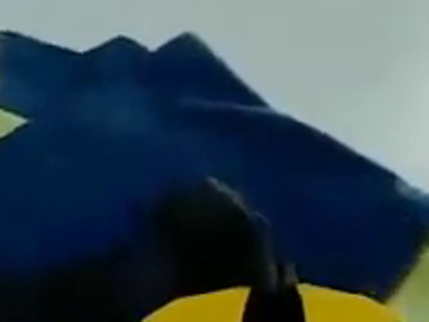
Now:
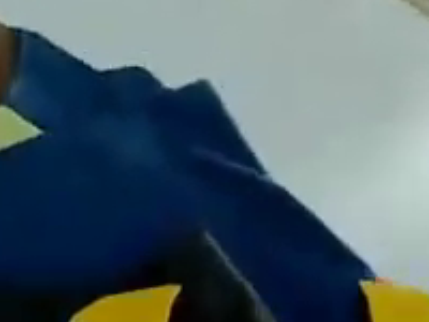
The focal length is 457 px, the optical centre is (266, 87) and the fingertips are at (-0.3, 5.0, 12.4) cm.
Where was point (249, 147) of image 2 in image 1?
[248, 86]
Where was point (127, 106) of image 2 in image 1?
[109, 74]
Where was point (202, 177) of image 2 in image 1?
[201, 125]
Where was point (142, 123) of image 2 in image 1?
[130, 89]
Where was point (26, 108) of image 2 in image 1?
[10, 102]
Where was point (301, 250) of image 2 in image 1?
[320, 175]
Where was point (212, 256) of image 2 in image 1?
[225, 201]
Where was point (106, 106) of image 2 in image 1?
[88, 80]
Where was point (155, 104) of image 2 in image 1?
[143, 69]
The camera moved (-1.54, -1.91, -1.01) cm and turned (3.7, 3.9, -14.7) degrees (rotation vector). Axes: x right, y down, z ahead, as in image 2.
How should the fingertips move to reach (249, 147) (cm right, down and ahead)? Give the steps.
Match in image 1: (248, 86)
Lens distortion: small
With the camera's turn undone = (248, 86) rotated by (-3.7, -3.9, 14.7) degrees = (214, 107)
Parallax in y = 107 - 147 = -40 px
Pixels from centre = 107 - 87 = 20 px
Depth = (focal length × move down - pixels from centre × move ahead) / parallax = (457 × (-1.91) - 20 × (-1.01)) / (-40) = (-872.87 - (-20.2)) / (-40) = -852.67 / (-40) = 21.3 cm
Right of the camera = (x - centre x) × depth / focal length = (249 - 266) × 21.3 / 457 = -0.8 cm
Down from the camera = (y - centre y) × depth / focal length = (147 - 87) × 21.3 / 457 = 2.8 cm
From the fingertips = (right, down, depth) - fingertips = (-0.8, 2.8, 21.3) - (-0.3, 5.0, 12.4) = (-0.5, -2.2, 8.9) cm
Would the fingertips close on that exact spot? no
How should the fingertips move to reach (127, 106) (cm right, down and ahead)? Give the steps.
Match in image 1: (109, 74)
Lens distortion: small
With the camera's turn undone = (109, 74) rotated by (-3.7, -3.9, 14.7) degrees = (79, 59)
Parallax in x = 79 - 127 = -48 px
Pixels from centre = 79 - 266 = -187 px
Depth = (focal length × move right - pixels from centre × move ahead) / parallax = (457 × (-1.54) - (-187) × (-1.01)) / (-48) = (-703.78 - 188.87) / (-48) = -892.65 / (-48) = 18.6 cm
Right of the camera = (x - centre x) × depth / focal length = (127 - 266) × 18.6 / 457 = -5.7 cm
Down from the camera = (y - centre y) × depth / focal length = (106 - 87) × 18.6 / 457 = 0.8 cm
From the fingertips = (right, down, depth) - fingertips = (-5.7, 0.8, 18.6) - (-0.3, 5.0, 12.4) = (-5.4, -4.2, 6.2) cm
Would the fingertips close on that exact spot? no
